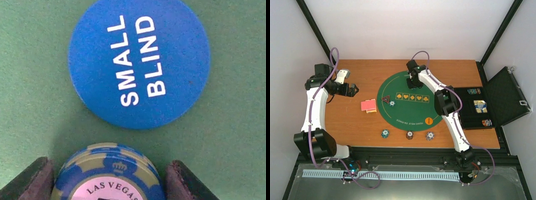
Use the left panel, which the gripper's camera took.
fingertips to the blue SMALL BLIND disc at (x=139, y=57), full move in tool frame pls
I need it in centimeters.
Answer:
0.9 centimetres right / 4.0 centimetres up / 1.2 centimetres forward
